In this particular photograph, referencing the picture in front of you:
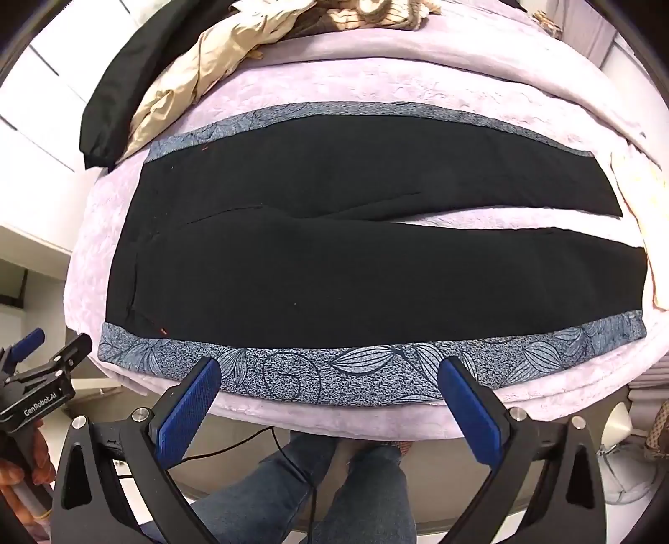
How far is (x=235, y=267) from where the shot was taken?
0.238 meters

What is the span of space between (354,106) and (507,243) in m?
0.255

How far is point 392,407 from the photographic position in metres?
0.200

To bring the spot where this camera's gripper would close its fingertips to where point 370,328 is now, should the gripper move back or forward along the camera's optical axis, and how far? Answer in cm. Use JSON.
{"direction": "forward", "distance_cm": 6.7}

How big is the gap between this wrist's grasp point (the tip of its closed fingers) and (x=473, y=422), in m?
0.078

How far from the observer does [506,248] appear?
0.171m

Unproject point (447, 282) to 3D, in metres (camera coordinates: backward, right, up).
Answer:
(-0.179, 0.090, 0.002)

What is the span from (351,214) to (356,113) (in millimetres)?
156

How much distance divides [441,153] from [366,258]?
0.164 meters

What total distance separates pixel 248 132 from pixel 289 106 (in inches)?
2.73

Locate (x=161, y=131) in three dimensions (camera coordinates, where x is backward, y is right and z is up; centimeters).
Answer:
(-31.5, -29.1, 26.6)

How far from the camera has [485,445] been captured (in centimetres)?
6.0

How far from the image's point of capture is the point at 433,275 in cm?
18.2

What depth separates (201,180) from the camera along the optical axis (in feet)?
0.923

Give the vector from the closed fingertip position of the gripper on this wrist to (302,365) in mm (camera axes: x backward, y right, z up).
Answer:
(-70, -23, -28)

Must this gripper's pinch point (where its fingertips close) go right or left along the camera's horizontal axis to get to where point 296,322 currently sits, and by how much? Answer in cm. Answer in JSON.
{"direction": "left", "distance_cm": 2.8}

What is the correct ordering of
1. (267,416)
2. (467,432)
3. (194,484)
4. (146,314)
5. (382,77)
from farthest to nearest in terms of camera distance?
(194,484)
(382,77)
(146,314)
(267,416)
(467,432)

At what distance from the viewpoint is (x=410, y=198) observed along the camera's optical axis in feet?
0.764

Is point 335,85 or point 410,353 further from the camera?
point 335,85

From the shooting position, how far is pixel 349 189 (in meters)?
0.243

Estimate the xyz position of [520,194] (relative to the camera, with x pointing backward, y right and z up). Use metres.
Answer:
(-0.221, 0.221, 0.103)

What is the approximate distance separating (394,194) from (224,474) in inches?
42.66

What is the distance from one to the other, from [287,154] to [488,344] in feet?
0.932

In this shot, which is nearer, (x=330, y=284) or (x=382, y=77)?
(x=330, y=284)

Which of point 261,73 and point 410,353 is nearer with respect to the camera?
point 410,353

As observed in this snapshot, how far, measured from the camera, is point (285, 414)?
213 millimetres

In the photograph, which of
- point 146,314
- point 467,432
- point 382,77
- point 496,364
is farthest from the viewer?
point 382,77
